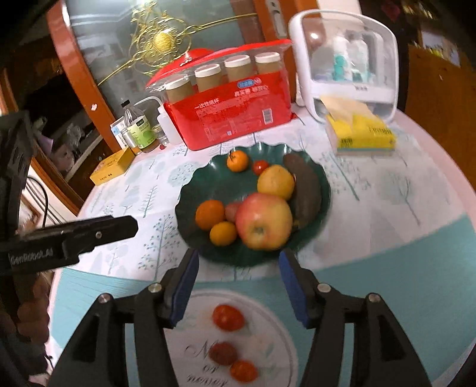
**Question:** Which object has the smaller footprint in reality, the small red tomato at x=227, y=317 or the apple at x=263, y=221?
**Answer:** The small red tomato.

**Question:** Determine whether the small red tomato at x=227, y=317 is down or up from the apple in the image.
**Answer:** Down.

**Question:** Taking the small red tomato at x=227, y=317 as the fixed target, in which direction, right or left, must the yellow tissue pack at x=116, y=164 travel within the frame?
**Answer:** Right.

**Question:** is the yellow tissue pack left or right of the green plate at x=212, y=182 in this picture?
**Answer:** Left.

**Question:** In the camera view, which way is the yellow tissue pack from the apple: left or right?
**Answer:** Left.

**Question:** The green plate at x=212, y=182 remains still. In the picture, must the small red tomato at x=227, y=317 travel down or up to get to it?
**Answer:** Up.

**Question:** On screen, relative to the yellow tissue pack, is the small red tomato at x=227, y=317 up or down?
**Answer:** Down.

